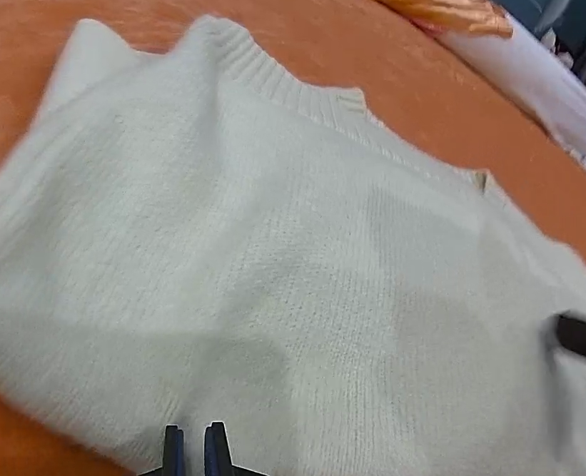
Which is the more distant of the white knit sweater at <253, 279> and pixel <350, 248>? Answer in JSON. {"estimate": "pixel <350, 248>"}
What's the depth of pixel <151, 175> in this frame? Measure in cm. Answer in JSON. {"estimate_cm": 15.7}
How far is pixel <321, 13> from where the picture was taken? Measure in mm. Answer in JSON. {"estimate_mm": 551}
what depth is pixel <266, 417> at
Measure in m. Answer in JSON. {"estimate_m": 0.135}
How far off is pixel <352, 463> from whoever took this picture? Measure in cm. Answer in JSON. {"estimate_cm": 14.1}
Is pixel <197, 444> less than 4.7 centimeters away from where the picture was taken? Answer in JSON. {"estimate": false}
